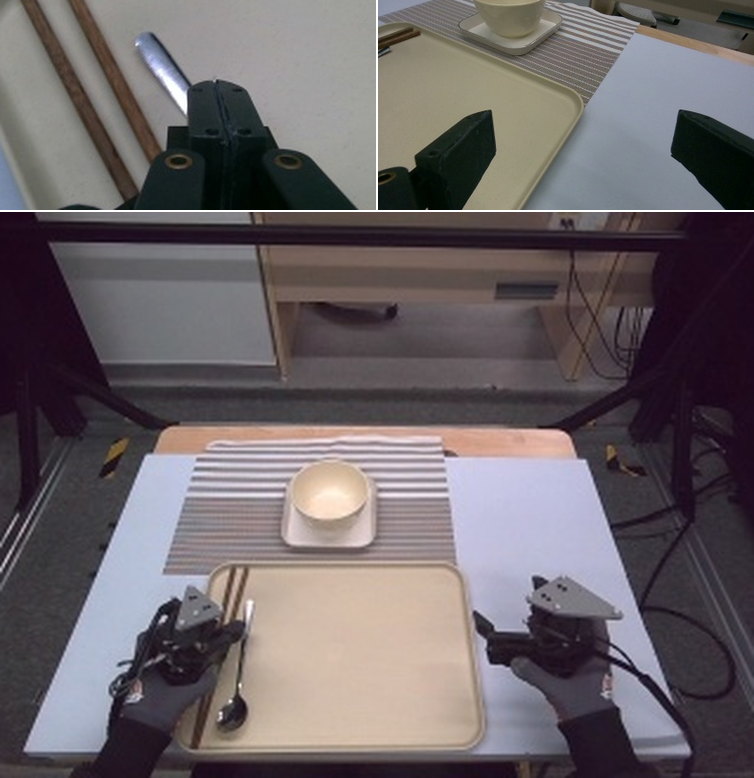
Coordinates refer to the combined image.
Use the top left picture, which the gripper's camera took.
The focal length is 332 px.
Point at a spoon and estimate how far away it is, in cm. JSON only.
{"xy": [162, 64], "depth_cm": 14.2}
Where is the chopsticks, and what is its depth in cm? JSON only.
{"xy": [70, 75], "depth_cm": 13.9}
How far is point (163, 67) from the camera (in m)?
0.14
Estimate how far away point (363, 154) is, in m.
0.12
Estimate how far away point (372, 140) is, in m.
0.13
